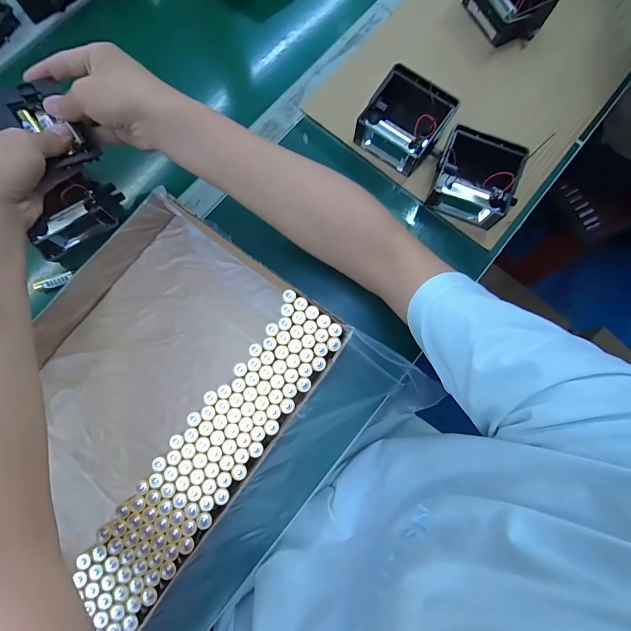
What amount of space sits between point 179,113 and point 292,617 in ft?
1.448

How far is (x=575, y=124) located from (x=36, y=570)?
2.253 feet

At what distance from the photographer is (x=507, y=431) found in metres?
0.243

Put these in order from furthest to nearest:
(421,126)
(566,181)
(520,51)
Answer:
1. (566,181)
2. (520,51)
3. (421,126)

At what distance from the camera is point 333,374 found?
34.4 centimetres

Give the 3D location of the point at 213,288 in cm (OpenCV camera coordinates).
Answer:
(-11.6, -3.0, 39.6)

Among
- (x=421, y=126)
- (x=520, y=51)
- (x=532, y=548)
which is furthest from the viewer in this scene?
(x=520, y=51)

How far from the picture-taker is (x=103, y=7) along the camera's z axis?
52.9 cm

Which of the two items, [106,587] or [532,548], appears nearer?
[532,548]

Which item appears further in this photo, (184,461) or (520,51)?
(520,51)

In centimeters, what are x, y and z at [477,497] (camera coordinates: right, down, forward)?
(11.1, 12.5, 24.0)

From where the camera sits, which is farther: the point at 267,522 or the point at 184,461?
the point at 267,522

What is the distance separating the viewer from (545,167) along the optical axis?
42.8cm

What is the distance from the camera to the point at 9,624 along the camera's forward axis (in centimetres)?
20.3

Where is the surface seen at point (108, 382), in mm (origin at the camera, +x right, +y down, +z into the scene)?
(-223, 73, 376)

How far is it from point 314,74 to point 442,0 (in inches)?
8.02

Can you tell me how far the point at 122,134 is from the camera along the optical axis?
362mm

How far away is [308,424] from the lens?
1.111 feet

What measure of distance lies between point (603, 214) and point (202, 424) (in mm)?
907

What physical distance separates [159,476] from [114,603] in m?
0.107

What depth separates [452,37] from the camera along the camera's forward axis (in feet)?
1.516

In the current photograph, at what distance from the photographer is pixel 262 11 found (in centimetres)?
51.3

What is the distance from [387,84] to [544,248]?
0.805 m
